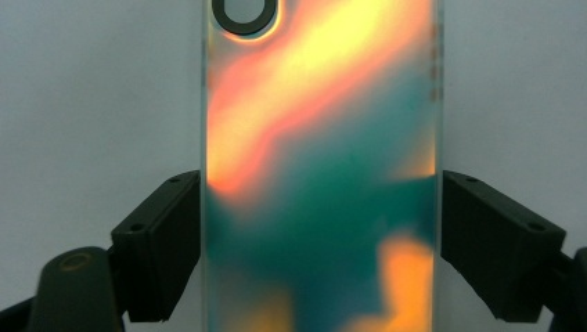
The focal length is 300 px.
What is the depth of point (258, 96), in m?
0.082
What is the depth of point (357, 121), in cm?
8.2
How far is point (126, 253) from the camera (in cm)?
6.2
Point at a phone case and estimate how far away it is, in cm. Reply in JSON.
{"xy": [323, 89], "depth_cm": 8.2}
